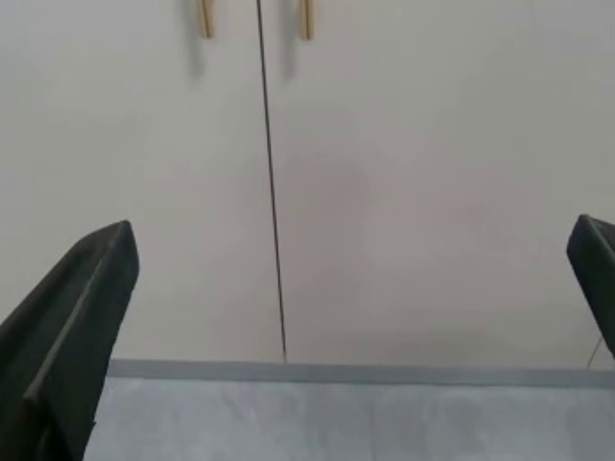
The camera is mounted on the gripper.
<question>Need depth of the double cupboard doors near column 460, row 134 from the camera.</question>
<answer>52.5cm</answer>
<question>Distance from the double cupboard doors near column 460, row 134 to the spot at pixel column 164, row 57?</question>
<answer>26.4cm</answer>
<question>Who's farther from the camera here, the spot at pixel column 127, row 127 or the spot at pixel column 541, row 314?</question>
<answer>the spot at pixel column 541, row 314</answer>
<question>Any idea how far the spot at pixel column 134, row 413 is from the spot at pixel column 216, row 38?</question>
<answer>59.1cm</answer>
<question>Camera distance of the spot at pixel column 134, row 413?</question>
<answer>84.8cm</answer>
<question>How far does the camera sit from the spot at pixel column 289, row 317?</question>
<answer>67.6cm</answer>
<question>Depth reading at the spot at pixel column 164, row 57?</question>
<answer>49.6cm</answer>
